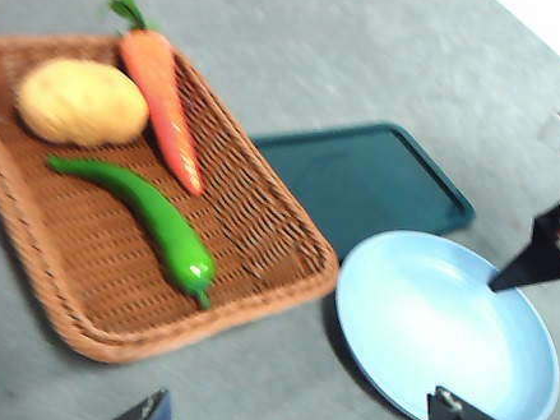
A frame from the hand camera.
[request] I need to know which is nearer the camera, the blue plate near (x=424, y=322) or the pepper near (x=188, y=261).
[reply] Should be the pepper.
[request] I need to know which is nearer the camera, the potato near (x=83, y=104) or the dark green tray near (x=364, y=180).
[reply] Should be the potato.
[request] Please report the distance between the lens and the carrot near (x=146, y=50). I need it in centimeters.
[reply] Maybe 47.0 cm.
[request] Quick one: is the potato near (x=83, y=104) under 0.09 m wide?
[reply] yes
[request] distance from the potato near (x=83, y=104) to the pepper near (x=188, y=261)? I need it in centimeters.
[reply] About 15.1 cm apart.
